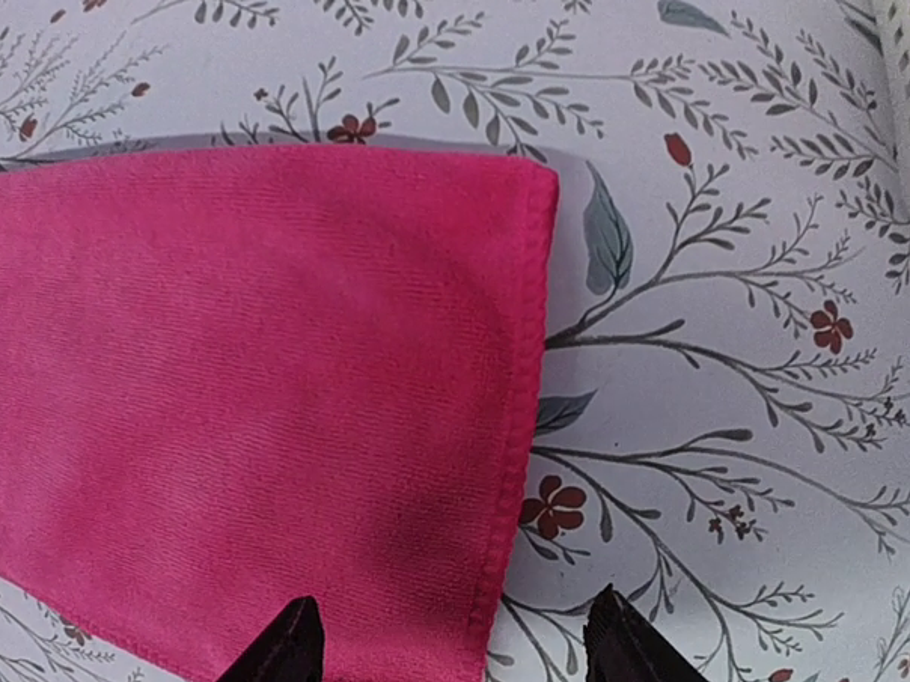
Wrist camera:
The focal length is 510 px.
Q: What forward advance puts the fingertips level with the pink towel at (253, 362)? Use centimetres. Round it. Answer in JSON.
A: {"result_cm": 4}
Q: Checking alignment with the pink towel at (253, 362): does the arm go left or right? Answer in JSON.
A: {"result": "left"}
